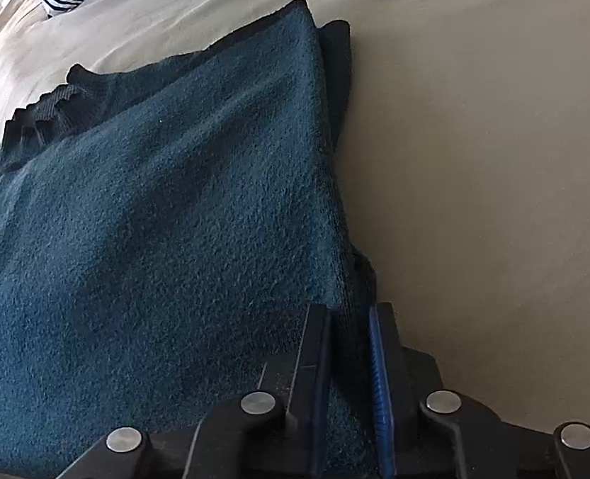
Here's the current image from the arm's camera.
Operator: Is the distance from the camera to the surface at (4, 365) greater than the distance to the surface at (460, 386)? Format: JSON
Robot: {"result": true}
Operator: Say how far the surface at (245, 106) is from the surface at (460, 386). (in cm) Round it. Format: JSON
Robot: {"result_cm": 16}
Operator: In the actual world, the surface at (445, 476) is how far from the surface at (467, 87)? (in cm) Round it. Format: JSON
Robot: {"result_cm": 17}
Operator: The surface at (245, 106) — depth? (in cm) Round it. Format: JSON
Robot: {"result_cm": 20}
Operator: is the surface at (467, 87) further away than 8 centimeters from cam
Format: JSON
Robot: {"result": true}
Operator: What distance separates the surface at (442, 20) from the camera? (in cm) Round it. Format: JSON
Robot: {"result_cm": 21}
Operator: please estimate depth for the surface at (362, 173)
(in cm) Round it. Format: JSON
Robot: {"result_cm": 18}
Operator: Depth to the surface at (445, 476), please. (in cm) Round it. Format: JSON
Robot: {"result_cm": 7}
